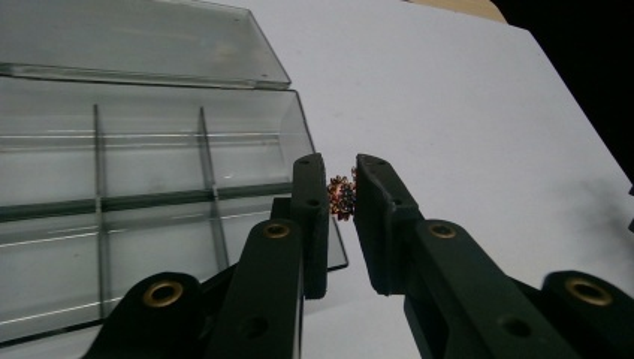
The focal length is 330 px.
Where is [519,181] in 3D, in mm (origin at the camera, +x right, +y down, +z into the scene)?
(226, 2, 360)

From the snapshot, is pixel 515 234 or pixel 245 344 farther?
pixel 515 234

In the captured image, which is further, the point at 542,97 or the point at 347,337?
the point at 542,97

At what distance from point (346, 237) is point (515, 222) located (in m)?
0.199

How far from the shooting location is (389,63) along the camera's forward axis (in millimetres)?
353

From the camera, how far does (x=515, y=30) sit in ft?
1.762

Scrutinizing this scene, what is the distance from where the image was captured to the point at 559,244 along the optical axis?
1.124 feet

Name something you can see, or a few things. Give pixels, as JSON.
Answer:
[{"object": "clear compartment box", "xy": [150, 163]}]

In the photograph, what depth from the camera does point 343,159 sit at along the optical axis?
0.270 meters

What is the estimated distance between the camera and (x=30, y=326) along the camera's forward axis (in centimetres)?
15.2

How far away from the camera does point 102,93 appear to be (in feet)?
0.600

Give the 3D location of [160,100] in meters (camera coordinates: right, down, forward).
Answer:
(-0.097, -0.049, 0.201)

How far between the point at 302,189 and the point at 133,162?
15.6cm

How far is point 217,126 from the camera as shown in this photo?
0.766 ft

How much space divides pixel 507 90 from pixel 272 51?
346 millimetres

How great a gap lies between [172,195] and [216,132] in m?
0.056

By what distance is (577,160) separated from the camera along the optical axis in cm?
43.5

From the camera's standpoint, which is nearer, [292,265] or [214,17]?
[292,265]
